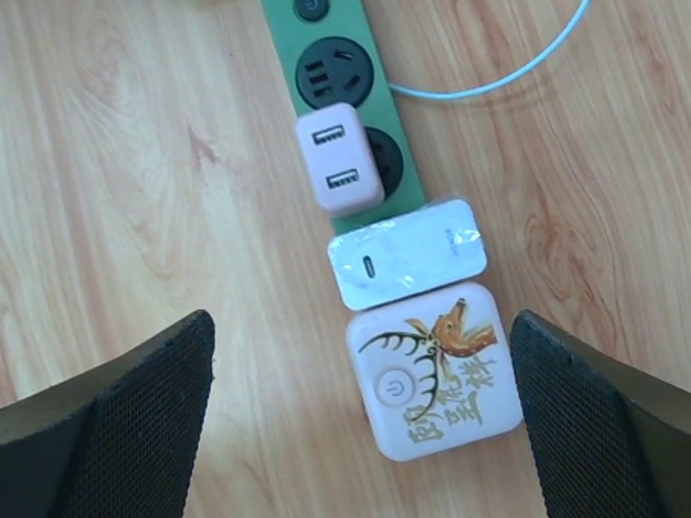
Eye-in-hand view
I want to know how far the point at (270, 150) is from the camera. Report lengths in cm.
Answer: roughly 31.2 centimeters
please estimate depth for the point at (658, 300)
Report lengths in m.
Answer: roughly 0.292 meters
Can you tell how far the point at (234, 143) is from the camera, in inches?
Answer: roughly 12.3 inches
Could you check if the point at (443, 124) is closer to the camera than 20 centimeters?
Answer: no
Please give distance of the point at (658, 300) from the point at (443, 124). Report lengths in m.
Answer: roughly 0.142 meters
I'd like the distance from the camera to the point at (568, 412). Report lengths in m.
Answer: roughly 0.110 meters
